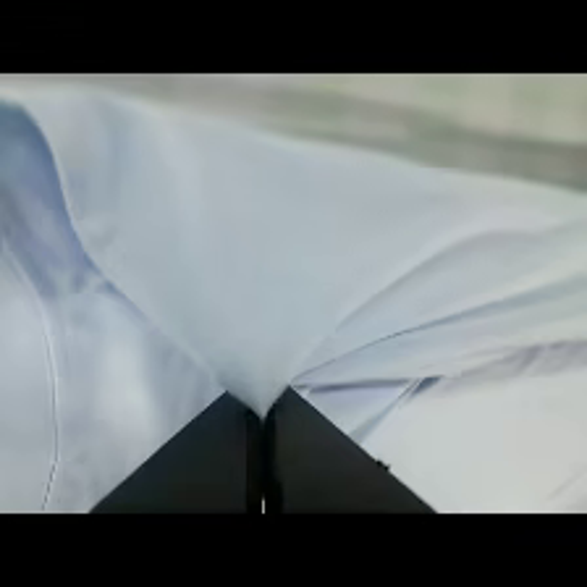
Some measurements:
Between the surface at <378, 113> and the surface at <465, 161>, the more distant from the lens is the surface at <465, 161>.
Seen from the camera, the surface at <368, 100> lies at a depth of 270 mm.
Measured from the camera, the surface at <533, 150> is 361 mm away.
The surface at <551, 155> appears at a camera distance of 374 mm.
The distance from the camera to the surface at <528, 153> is 358 mm.
